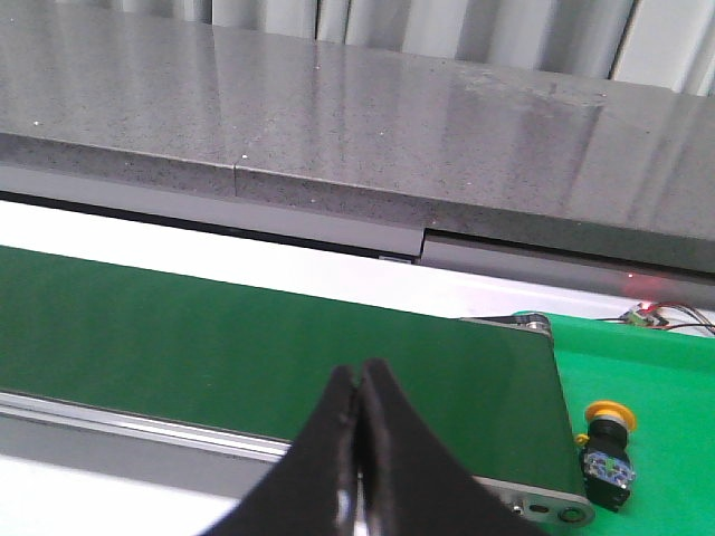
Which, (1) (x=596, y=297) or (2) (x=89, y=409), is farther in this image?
(1) (x=596, y=297)

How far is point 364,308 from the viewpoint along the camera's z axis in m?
0.464

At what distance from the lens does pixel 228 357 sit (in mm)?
408

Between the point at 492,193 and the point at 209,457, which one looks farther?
the point at 492,193

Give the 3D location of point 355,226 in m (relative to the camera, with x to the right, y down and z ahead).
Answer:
(-0.007, -0.035, 0.629)

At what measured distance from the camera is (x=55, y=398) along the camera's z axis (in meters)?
0.365

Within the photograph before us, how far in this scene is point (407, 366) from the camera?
1.359ft

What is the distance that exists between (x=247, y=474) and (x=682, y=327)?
465 millimetres

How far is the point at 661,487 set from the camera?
0.422 meters

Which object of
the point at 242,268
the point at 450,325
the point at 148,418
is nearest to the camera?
the point at 148,418

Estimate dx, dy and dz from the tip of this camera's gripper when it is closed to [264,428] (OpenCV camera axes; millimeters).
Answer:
(-65, 81, 244)

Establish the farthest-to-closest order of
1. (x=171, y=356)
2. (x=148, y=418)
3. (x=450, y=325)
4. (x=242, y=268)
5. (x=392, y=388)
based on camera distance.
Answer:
(x=242, y=268) → (x=450, y=325) → (x=171, y=356) → (x=148, y=418) → (x=392, y=388)

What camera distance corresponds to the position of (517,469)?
349 mm

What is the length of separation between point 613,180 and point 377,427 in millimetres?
665

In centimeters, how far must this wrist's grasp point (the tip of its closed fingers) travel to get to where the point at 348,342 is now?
31.5

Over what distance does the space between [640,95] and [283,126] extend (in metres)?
0.664

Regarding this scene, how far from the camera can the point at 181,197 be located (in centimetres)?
63.6

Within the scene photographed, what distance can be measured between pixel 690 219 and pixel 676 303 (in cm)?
9.4

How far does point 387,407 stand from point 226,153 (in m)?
0.572

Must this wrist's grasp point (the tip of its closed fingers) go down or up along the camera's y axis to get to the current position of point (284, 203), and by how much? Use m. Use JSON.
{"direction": "up", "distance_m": 0.091}

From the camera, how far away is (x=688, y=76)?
101.6 cm

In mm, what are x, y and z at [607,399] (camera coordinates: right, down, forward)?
(220, 128, 493)

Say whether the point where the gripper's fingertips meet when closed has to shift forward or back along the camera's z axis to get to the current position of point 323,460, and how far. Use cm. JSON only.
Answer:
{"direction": "back", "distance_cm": 4.0}

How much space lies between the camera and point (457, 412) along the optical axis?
38.3 centimetres

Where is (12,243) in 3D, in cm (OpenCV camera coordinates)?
(-38.2, -1.4, 60.5)

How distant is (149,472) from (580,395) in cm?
36.4

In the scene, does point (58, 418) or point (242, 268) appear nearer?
point (58, 418)
